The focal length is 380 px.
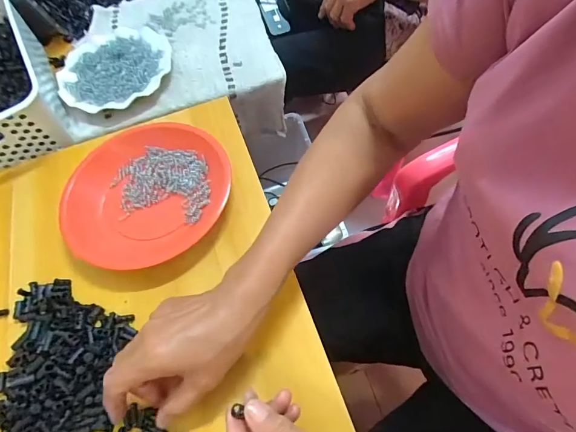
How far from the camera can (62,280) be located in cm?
41.3

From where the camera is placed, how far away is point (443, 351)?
383mm

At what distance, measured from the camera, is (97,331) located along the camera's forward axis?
0.374 meters

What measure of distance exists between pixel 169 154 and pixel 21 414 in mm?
303

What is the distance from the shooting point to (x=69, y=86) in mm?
598

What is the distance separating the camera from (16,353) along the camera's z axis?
1.220 feet

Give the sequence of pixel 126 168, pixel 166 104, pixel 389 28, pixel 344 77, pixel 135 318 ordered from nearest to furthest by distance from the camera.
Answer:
pixel 135 318 → pixel 126 168 → pixel 166 104 → pixel 389 28 → pixel 344 77

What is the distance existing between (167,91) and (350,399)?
713 mm

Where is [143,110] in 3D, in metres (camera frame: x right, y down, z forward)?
(-0.218, -0.159, 0.574)

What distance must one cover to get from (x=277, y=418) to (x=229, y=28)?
0.602 metres

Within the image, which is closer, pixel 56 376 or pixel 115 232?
pixel 56 376

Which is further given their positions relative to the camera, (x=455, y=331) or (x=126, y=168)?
(x=126, y=168)

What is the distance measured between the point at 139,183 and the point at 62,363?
0.212 m

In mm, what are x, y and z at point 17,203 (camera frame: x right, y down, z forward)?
(-309, -14, 437)

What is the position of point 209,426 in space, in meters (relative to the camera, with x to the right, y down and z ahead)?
(-0.069, 0.185, 0.334)

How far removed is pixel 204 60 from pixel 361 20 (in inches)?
12.34

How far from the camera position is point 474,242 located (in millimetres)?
272

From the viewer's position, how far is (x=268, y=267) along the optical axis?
0.331 m

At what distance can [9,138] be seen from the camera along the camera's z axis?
492 millimetres

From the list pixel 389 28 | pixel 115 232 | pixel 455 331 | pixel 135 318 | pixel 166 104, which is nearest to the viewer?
pixel 455 331

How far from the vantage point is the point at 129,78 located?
593 mm

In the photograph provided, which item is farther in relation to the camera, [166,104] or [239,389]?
[166,104]

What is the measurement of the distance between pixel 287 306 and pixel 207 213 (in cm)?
14.2
